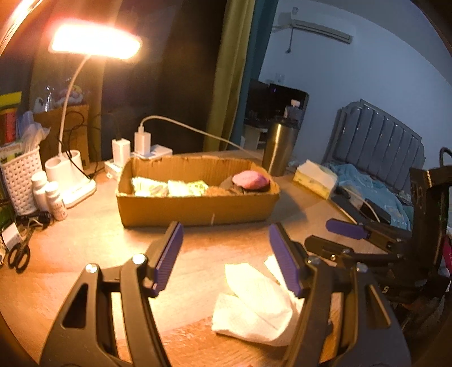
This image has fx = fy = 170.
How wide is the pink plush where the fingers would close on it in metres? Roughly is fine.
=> 0.04
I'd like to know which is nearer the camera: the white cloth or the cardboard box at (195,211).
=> white cloth
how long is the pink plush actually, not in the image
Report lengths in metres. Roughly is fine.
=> 0.06
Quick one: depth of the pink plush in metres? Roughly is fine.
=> 0.30
